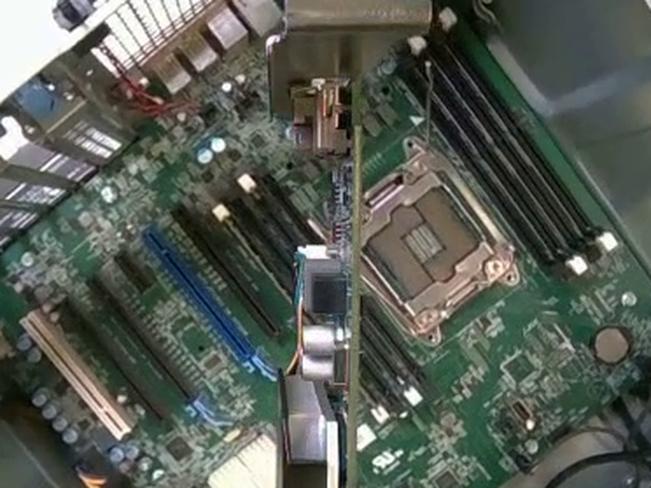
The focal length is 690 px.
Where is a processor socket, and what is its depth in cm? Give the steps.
Location: (433, 245)
Edge pixels: (381, 184), (466, 300)
Apparent span = sqrt((466 - 381)**2 + (300 - 184)**2) = 144 px
Physical span ~ 7.9 cm
Depth = focal length * physical span / apparent span = 690 * 7.9 / 144 = 37.9 cm
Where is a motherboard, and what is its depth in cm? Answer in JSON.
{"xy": [142, 312], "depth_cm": 38.8}
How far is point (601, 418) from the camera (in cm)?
40.9
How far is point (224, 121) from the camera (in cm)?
37.4
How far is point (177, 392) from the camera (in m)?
0.394
